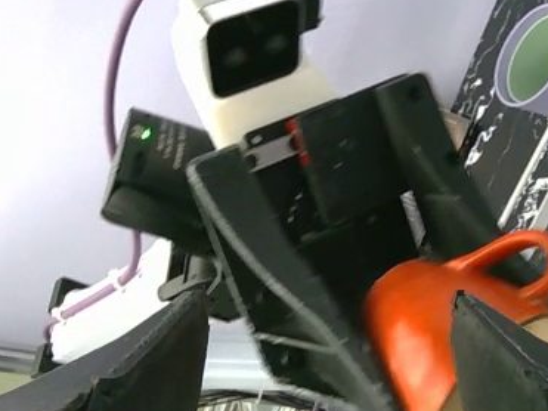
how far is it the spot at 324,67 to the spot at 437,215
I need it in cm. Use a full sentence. Between the spot at 324,67 and the spot at 437,215, the distance is 58.5 cm.
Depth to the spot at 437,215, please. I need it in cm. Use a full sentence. The estimated depth of the spot at 437,215 from the camera is 23.4 cm.
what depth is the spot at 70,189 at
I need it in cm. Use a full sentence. The depth of the spot at 70,189 is 78.9 cm.
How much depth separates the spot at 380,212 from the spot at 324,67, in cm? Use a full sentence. The camera's distance to the spot at 324,67 is greater than its distance to the spot at 380,212 by 52.3 cm.
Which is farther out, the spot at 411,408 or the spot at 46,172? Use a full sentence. As for the spot at 411,408 and the spot at 46,172, the farther away is the spot at 46,172.
